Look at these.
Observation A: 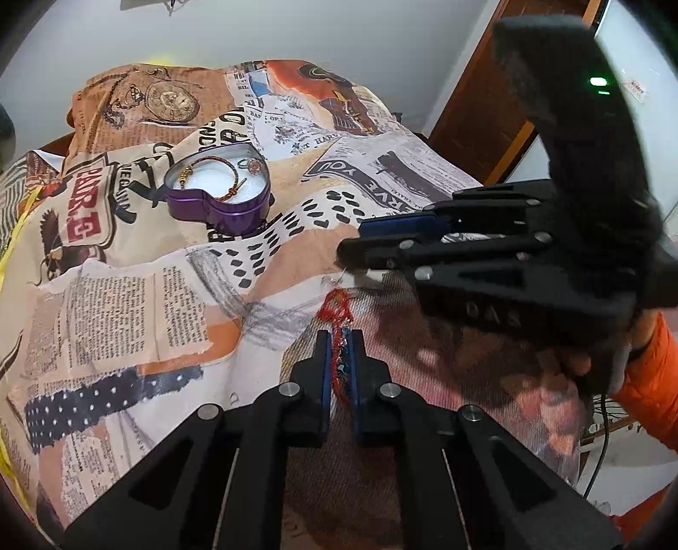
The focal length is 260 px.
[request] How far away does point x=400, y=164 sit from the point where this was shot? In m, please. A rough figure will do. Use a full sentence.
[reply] The depth of point x=400, y=164 is 0.31 m.
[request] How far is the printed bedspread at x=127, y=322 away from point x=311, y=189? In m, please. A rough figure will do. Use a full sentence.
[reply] Measured point to point, the printed bedspread at x=127, y=322 and point x=311, y=189 are 0.18 m apart.
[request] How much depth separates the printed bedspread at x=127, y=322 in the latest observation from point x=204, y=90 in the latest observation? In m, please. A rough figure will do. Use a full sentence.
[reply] The distance from the camera to point x=204, y=90 in the latest observation minus the distance to the printed bedspread at x=127, y=322 in the latest observation comes out to 0.32 m.
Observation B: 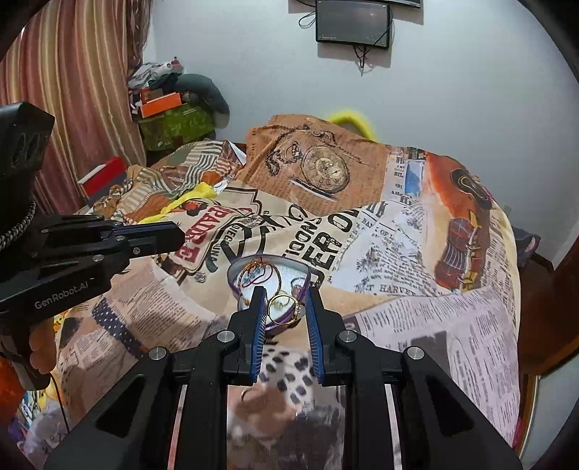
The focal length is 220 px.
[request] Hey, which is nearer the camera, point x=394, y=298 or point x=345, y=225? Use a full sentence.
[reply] Weighing point x=394, y=298 against point x=345, y=225 for camera distance, the nearer is point x=394, y=298.
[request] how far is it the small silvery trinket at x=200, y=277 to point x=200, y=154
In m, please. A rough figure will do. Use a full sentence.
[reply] The actual distance between the small silvery trinket at x=200, y=277 and point x=200, y=154 is close to 0.84 m.
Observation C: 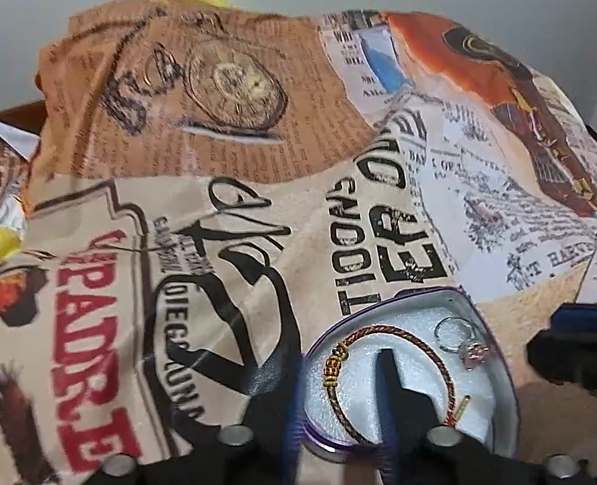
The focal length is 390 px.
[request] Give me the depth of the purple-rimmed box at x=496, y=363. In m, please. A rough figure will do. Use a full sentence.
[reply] In camera coordinates, the purple-rimmed box at x=496, y=363 has a depth of 0.16 m.
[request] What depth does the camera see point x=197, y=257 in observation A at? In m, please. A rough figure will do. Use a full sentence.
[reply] Relative to the camera, point x=197, y=257 in observation A sits at a depth of 0.18 m.
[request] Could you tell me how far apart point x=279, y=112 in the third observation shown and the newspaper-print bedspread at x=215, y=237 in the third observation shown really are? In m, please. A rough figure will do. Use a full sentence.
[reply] The straight-line distance between point x=279, y=112 in the third observation shown and the newspaper-print bedspread at x=215, y=237 in the third observation shown is 0.22 m.
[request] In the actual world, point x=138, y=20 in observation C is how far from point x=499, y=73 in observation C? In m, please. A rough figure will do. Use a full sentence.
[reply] Between point x=138, y=20 in observation C and point x=499, y=73 in observation C, the distance is 0.49 m.
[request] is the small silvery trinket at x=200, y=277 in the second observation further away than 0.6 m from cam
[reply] No.
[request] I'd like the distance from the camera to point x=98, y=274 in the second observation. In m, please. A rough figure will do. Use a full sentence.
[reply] Looking through the camera, point x=98, y=274 in the second observation is about 0.08 m away.
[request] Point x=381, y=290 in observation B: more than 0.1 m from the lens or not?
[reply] Yes.
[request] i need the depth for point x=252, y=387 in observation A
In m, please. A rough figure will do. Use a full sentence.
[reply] From where the picture was taken, point x=252, y=387 in observation A is about 0.11 m away.
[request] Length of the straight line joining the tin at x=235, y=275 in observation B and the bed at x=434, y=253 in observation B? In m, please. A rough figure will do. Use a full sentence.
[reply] distance from the tin at x=235, y=275 in observation B to the bed at x=434, y=253 in observation B is roughly 0.32 m
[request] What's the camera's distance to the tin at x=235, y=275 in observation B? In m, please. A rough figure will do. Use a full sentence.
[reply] The estimated depth of the tin at x=235, y=275 in observation B from the camera is 0.27 m.
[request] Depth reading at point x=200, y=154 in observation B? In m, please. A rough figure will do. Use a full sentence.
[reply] Along the camera's viewing axis, point x=200, y=154 in observation B is 0.95 m out.
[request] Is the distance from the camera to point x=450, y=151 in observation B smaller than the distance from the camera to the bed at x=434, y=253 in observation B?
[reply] No.
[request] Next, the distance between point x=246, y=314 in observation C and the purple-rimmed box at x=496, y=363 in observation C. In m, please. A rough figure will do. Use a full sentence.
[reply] The actual distance between point x=246, y=314 in observation C and the purple-rimmed box at x=496, y=363 in observation C is close to 0.12 m.
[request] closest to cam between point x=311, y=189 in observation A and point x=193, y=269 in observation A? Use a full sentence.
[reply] Of point x=311, y=189 in observation A and point x=193, y=269 in observation A, nearest the camera position is point x=193, y=269 in observation A.
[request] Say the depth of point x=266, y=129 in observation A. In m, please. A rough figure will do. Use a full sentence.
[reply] The image puts point x=266, y=129 in observation A at a depth of 0.32 m.
